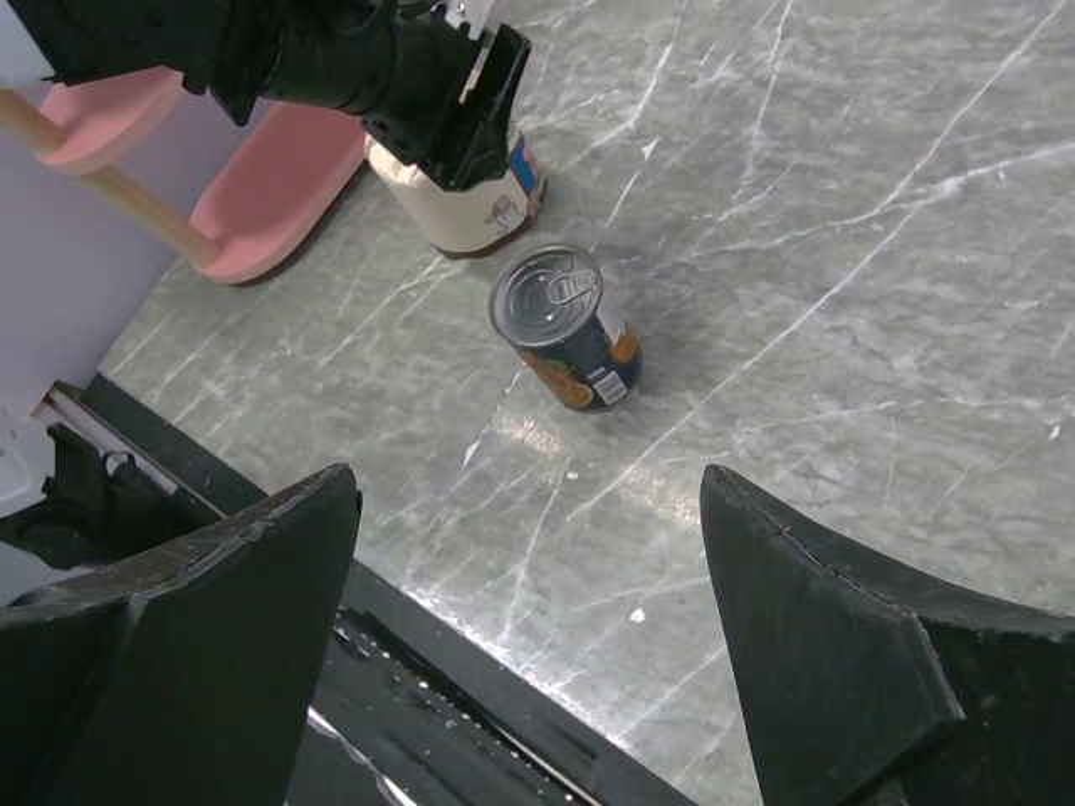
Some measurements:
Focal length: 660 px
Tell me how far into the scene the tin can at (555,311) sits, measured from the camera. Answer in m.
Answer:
0.403 metres
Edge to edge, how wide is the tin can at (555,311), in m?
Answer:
0.065 metres
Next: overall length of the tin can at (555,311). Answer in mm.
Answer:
123 millimetres
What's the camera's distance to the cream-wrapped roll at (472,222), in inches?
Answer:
21.5 inches
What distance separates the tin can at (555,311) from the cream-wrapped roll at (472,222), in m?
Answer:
0.184 metres
